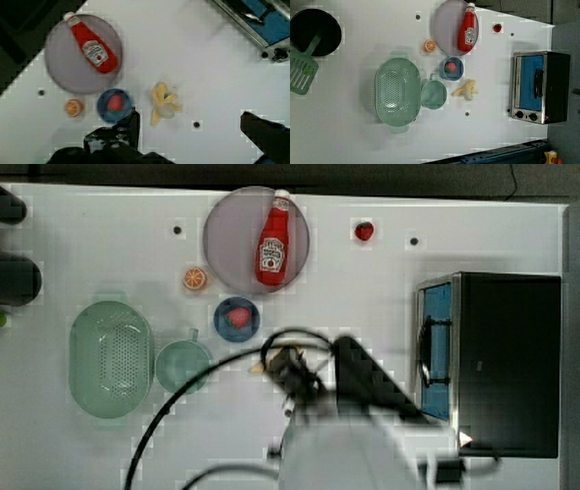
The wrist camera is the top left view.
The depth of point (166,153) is 56 centimetres.
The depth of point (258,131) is 15 centimetres.
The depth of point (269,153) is 13 centimetres.
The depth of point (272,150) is 13 centimetres.
